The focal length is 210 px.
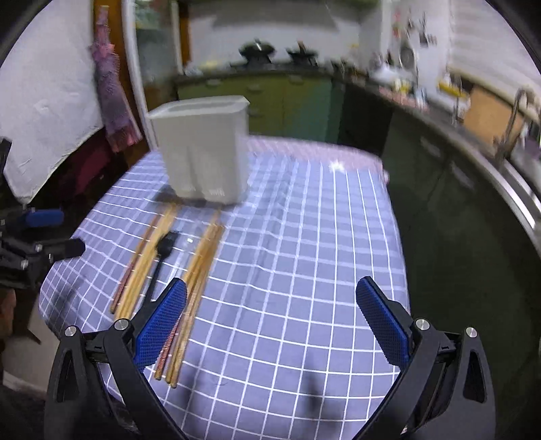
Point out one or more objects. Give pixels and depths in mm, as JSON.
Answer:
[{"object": "blue checked tablecloth", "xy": [304, 271], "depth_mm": 267}]

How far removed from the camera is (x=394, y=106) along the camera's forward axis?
722 millimetres

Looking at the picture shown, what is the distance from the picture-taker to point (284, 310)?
0.23 meters

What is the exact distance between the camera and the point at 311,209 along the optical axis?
34.5 centimetres

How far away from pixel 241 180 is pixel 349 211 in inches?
7.42

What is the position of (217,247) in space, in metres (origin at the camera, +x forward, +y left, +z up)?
(0.294, 0.074, -0.035)

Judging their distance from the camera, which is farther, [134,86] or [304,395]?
[134,86]

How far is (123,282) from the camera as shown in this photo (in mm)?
246

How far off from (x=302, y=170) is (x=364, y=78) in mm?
1640

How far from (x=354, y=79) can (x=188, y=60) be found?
1.57 meters

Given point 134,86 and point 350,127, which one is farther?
point 350,127

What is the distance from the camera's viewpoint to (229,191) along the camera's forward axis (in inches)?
12.13

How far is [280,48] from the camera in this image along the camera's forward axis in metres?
1.52

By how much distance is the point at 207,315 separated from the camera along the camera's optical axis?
0.23 m

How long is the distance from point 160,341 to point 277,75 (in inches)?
69.36

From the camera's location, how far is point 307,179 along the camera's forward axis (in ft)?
1.32

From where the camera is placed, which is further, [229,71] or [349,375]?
[229,71]

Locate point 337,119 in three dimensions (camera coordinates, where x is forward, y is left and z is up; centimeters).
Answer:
(143.6, -54.8, 81.7)
